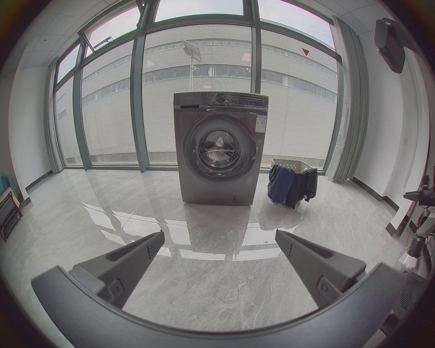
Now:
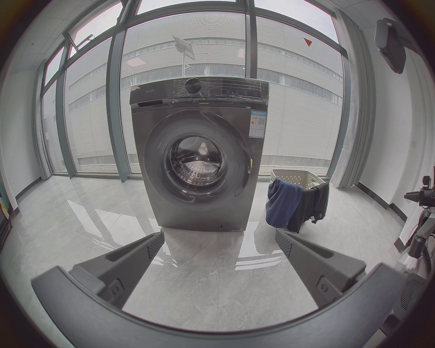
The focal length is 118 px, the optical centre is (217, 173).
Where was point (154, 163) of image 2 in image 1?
[190, 148]
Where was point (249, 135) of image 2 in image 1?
[255, 131]
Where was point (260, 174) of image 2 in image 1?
[263, 166]
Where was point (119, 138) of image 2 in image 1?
[140, 133]
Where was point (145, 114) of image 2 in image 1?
[185, 113]
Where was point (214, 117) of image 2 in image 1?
[233, 118]
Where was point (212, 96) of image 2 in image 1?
[232, 105]
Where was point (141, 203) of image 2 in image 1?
[164, 187]
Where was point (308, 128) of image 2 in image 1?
[304, 128]
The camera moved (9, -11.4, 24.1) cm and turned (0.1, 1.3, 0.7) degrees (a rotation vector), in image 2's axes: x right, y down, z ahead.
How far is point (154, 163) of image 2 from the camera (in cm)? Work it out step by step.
In image 1: (190, 148)
Lens distortion: too large to triangulate
Estimated depth ≈ 49.2 cm
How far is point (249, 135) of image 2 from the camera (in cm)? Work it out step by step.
In image 1: (255, 131)
Lens distortion: small
Corrected for the turn = (255, 131) rotated by (-0.1, -1.3, -0.7) degrees = (252, 131)
Shift in y = 131 − 135 = -4 px, too small to triangulate
Estimated depth ≈ 46.0 cm
